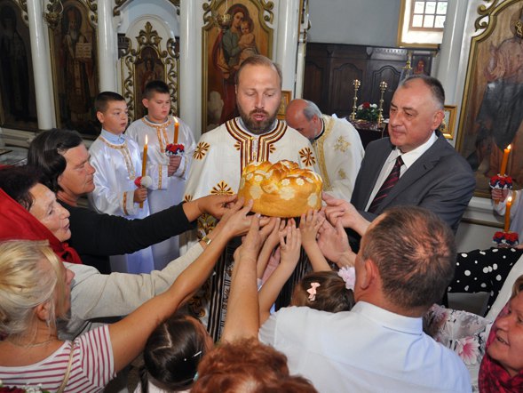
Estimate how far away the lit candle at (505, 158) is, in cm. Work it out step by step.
Endpoints: (509, 144), (501, 175)
Real size: about 27.3 cm
Apparent size = sqrt((509 - 501)^2 + (175 - 144)^2) = 32 px
Focal length: about 450 px
Depth = focal length * real size / apparent size = 450 * 27.3 / 32 = 383.9 cm
